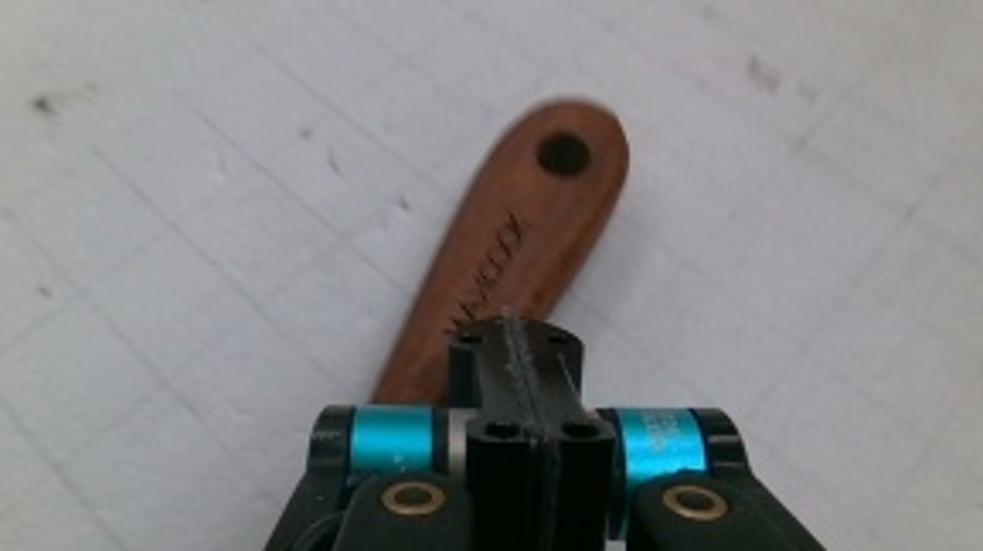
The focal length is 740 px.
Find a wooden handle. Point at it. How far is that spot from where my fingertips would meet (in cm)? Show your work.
Where the fingertips would meet: at (498, 395), depth ≈ 11.4 cm
Wooden handle: at (515, 246), depth ≈ 11.4 cm
Forward = object depth - fingertip depth = 11.4 - 11.4 = 0.0 cm
Right of the fingertips ≈ 0.3 cm
Down from the fingertips ≈ -2.3 cm
Straight-line distance = √(forward² + right² + down²) = √(0.0² + 0.3² + (-2.3)²) = 2.3 cm
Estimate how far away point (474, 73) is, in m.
0.153
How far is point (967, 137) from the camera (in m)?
0.149
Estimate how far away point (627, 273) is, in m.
0.131
